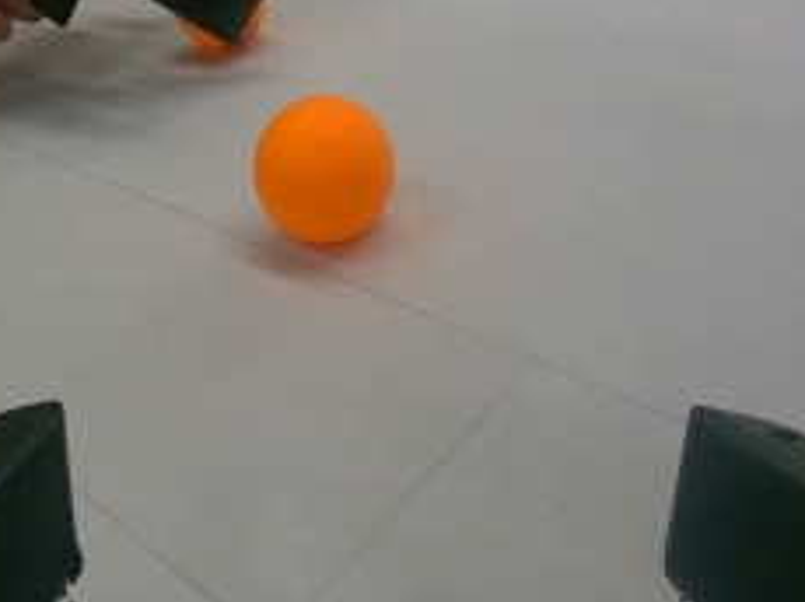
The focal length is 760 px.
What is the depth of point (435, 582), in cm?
14.7
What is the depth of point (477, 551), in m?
0.150
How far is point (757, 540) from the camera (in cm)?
7.9
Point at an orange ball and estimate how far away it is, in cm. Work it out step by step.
Position in the image: (323, 155)
Edges: (323, 96), (323, 243)
Size in pixels = 243 - 96 = 147 px
Real size ≈ 3.9 cm
Distance = focal length × real size / size in pixels = 760 × 3.9 / 147 = 20.2 cm
